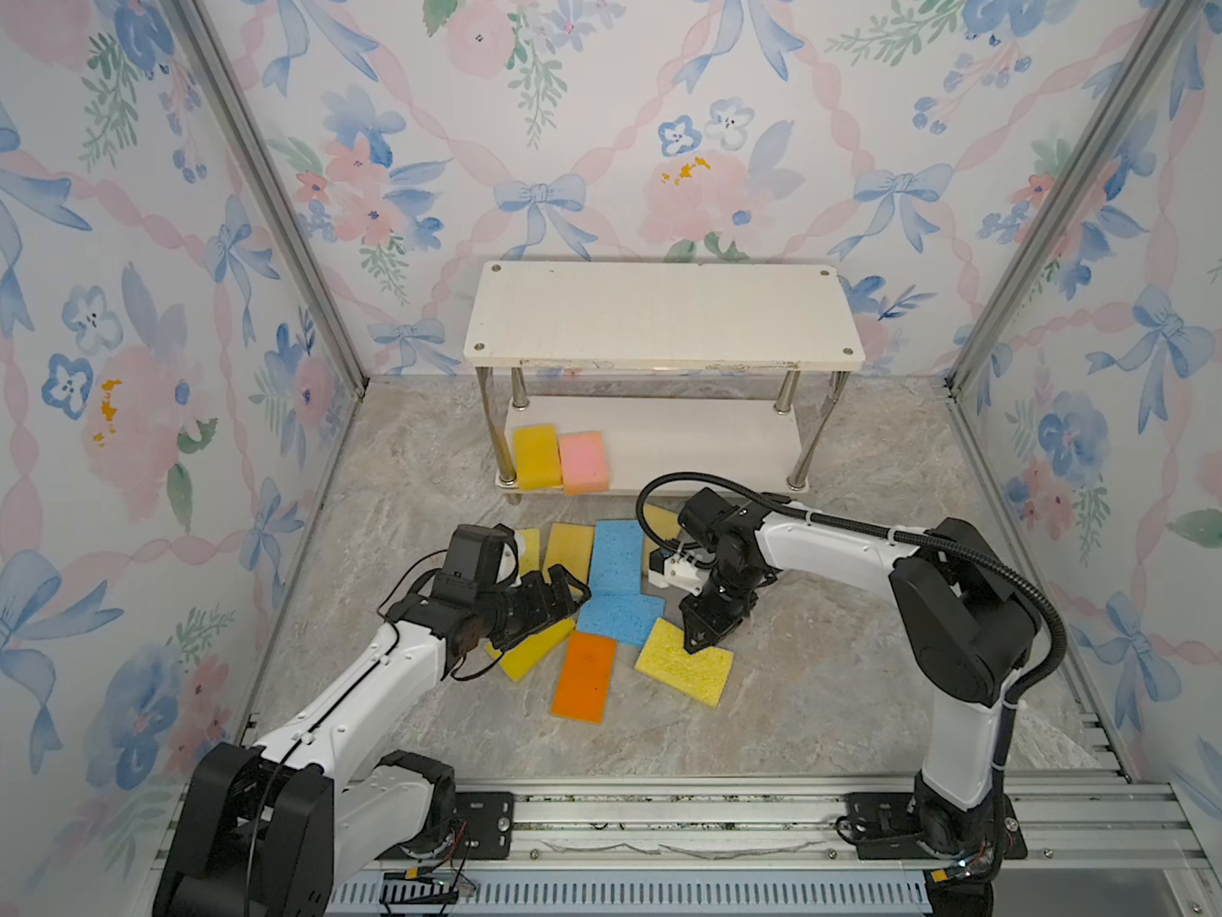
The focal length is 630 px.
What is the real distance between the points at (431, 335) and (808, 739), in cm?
91.8
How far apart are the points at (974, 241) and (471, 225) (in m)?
0.828
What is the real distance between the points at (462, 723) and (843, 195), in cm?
95.2
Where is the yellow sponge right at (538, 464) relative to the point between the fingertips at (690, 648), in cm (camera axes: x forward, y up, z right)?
10.7, 25.4, -22.8
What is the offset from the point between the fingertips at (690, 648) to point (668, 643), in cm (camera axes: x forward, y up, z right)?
-0.6, 0.9, -3.2
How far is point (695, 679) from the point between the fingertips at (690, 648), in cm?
4.4
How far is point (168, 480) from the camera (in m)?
0.736
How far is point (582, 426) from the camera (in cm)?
107.4
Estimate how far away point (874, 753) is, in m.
0.810
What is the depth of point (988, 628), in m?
0.510
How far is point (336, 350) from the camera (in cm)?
118.2
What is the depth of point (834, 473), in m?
1.096
